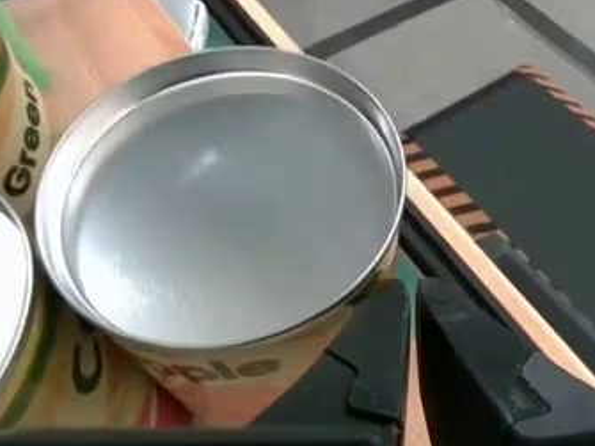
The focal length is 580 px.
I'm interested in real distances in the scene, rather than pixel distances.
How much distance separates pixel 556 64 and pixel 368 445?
1754mm

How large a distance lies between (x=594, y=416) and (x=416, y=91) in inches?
62.10

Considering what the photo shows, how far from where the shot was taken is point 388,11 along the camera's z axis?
1766 millimetres

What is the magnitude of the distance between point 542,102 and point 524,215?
1.251 ft

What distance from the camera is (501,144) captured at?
55.36 inches

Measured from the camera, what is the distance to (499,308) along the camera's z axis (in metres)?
0.330

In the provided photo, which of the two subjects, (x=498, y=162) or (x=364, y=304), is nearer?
(x=364, y=304)

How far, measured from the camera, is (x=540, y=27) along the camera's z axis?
65.05 inches

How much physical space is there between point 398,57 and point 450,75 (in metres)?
0.162

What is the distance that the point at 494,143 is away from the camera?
141.2 centimetres

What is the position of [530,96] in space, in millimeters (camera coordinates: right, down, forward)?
(623, -338, 1484)

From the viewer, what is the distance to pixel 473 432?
2.68 inches

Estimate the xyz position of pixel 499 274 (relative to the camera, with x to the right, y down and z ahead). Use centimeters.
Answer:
(12.4, 3.2, 34.4)

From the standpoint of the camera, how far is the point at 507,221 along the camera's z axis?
4.211 feet

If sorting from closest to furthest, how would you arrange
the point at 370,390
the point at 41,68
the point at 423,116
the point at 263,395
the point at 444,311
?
the point at 370,390, the point at 444,311, the point at 263,395, the point at 41,68, the point at 423,116

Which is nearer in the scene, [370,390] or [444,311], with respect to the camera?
[370,390]

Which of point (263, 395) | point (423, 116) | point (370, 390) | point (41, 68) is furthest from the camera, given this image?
point (423, 116)

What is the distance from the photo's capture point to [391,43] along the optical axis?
66.04 inches

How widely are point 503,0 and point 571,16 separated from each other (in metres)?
0.212

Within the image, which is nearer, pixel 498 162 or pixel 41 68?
pixel 41 68

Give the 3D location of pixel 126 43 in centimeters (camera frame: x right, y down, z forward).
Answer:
(-7.8, -8.4, 27.8)

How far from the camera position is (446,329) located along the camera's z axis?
0.266 ft

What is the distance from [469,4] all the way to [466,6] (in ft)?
0.050
